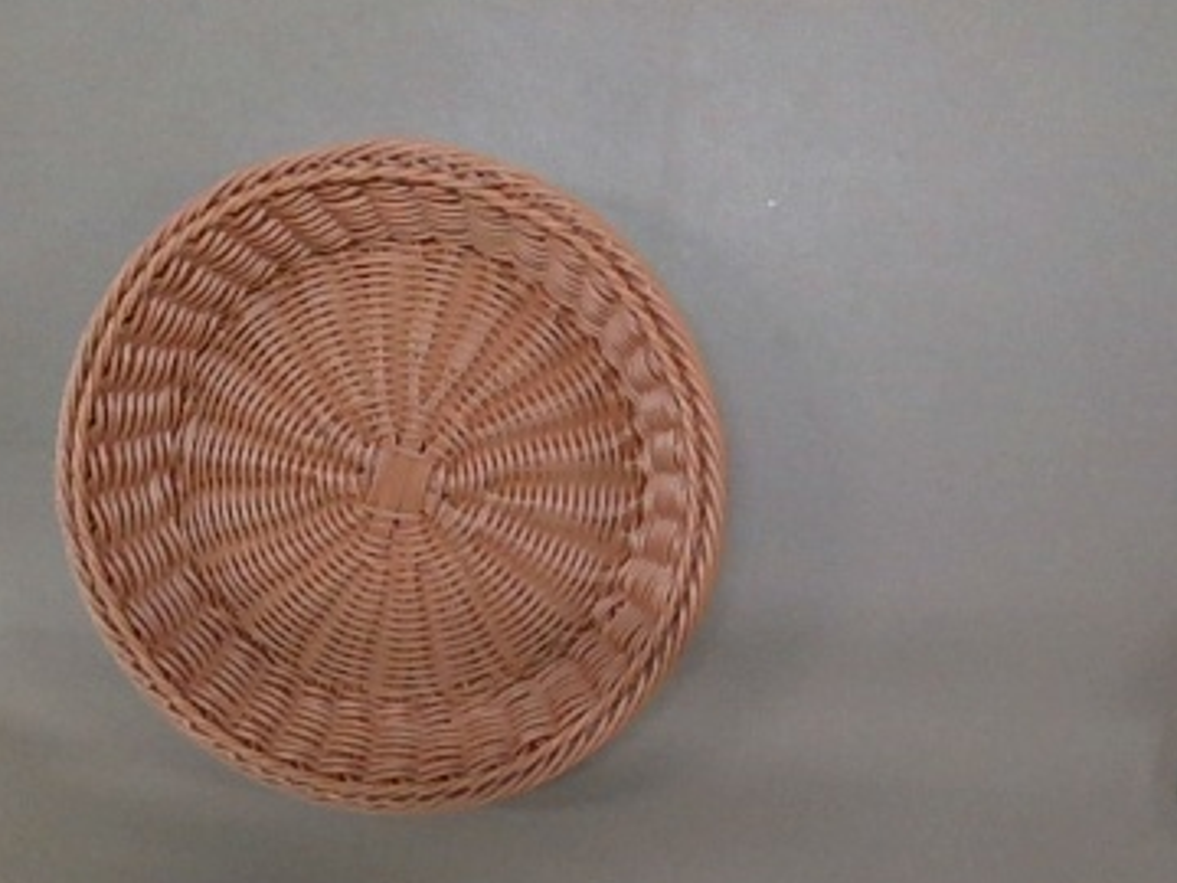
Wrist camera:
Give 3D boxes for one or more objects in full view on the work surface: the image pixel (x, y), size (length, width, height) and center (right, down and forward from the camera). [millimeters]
1. brown wicker basket: [390, 472]; [285, 282, 54]; [-86, 19, 584] mm

